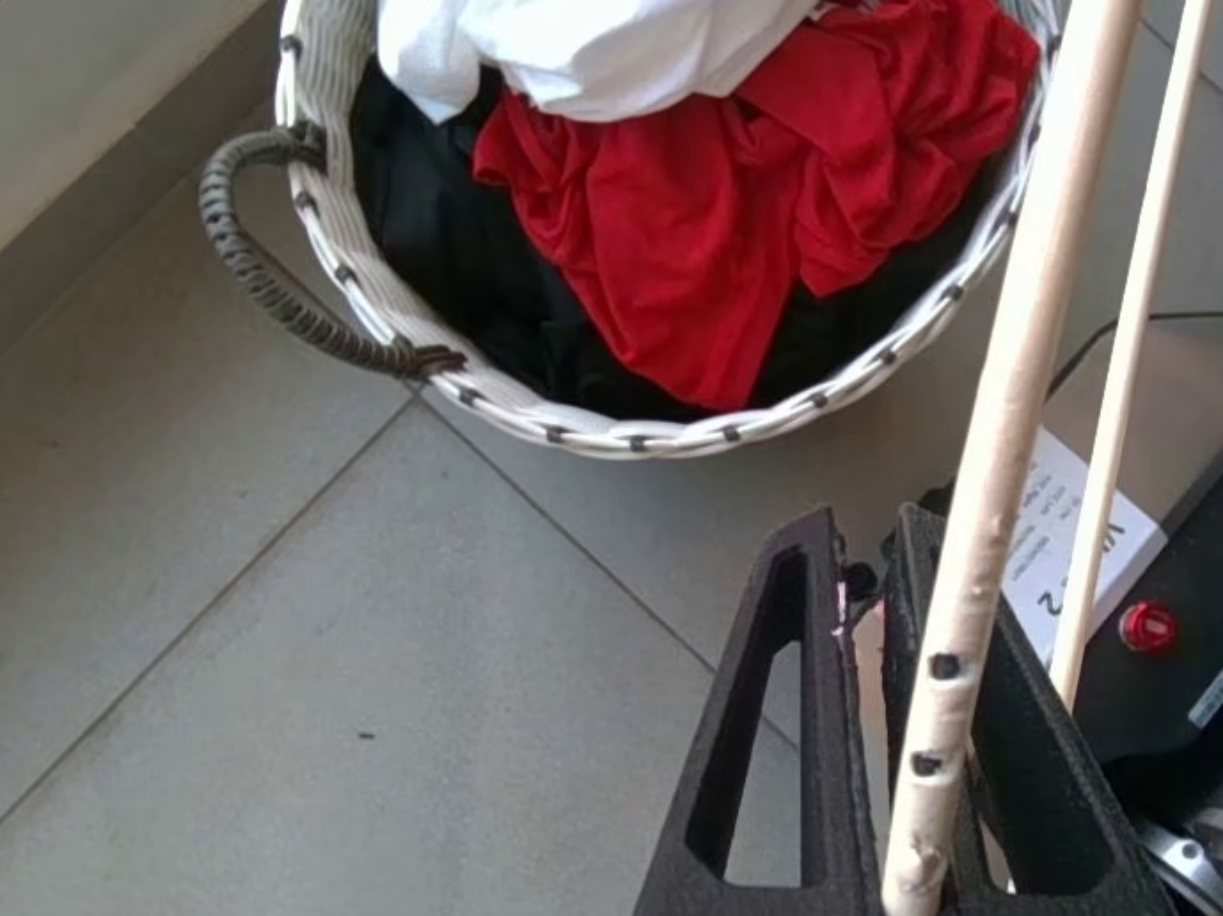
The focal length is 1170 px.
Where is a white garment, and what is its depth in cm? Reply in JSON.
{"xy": [622, 25], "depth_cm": 46.4}
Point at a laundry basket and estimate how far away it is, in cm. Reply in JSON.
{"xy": [409, 345], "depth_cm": 52.1}
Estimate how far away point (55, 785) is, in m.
0.815
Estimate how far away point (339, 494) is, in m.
0.839
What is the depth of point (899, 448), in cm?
86.2
